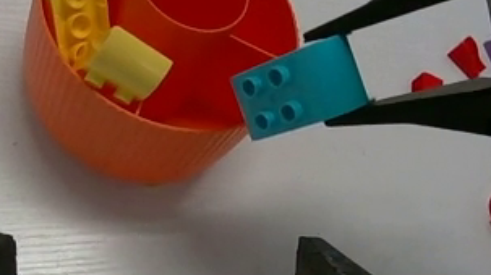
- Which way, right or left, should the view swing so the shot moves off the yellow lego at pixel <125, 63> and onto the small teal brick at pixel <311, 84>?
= right
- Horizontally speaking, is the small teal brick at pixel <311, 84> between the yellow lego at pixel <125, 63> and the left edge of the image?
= no
